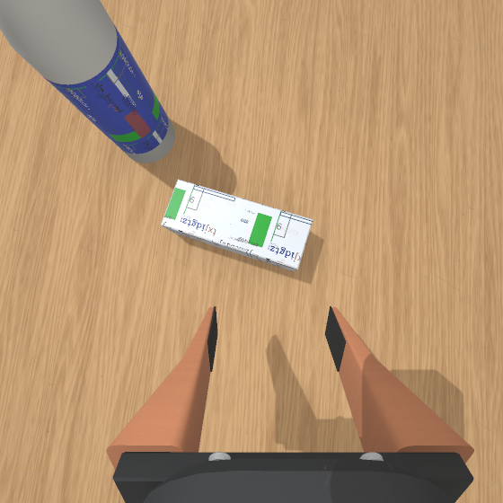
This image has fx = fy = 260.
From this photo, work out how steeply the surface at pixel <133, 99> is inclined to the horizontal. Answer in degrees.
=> 90 degrees
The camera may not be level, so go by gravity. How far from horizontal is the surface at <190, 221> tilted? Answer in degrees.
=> 0 degrees
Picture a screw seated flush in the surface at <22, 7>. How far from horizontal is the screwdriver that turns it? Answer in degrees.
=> 19 degrees
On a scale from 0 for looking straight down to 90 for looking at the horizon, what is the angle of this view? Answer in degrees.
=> 8 degrees
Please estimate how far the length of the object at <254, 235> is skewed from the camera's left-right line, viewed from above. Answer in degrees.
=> 18 degrees
